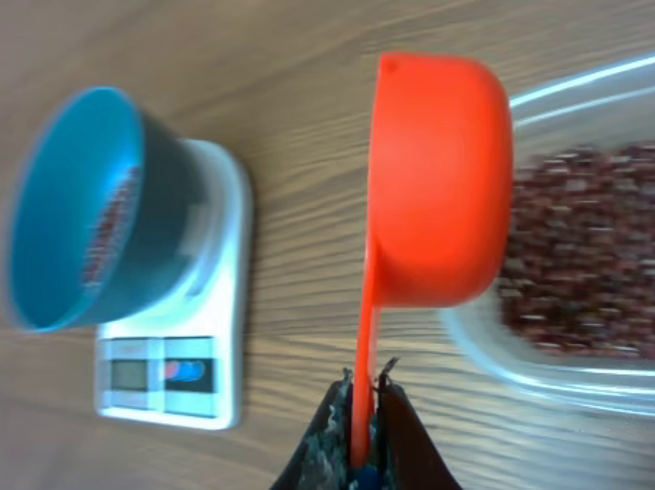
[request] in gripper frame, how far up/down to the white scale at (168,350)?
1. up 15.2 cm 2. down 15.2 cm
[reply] 2.
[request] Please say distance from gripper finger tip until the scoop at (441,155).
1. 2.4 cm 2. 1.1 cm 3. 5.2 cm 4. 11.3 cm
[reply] 3.
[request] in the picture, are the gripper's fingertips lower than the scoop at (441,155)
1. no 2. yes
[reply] 2.
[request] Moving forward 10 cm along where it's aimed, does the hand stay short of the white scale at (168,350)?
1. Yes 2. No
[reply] 1.
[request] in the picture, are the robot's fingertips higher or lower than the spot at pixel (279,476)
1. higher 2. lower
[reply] 1.
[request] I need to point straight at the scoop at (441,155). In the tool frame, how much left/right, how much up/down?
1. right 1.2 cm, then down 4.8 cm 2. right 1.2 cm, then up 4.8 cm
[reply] 2.
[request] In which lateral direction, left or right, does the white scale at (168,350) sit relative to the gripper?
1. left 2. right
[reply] 1.
